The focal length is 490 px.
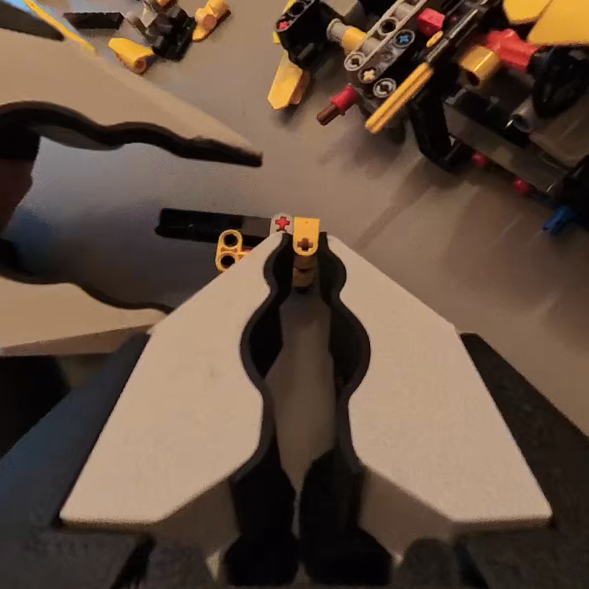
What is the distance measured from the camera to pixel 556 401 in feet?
0.437

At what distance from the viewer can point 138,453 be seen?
0.240ft

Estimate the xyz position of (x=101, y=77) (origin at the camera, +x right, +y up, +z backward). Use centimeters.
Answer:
(-5.4, 6.2, -14.0)

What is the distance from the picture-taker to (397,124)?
164 millimetres

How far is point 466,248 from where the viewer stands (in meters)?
0.156

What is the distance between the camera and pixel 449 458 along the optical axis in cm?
7.1

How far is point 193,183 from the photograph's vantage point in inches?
8.09

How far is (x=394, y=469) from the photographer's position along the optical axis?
2.74 inches

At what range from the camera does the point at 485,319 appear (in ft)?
0.482

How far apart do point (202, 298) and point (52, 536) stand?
0.053 m

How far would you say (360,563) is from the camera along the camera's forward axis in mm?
138

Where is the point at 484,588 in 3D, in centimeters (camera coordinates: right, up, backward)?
(2.3, -3.4, -5.8)

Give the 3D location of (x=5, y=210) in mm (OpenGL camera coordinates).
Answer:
(-108, 32, -189)
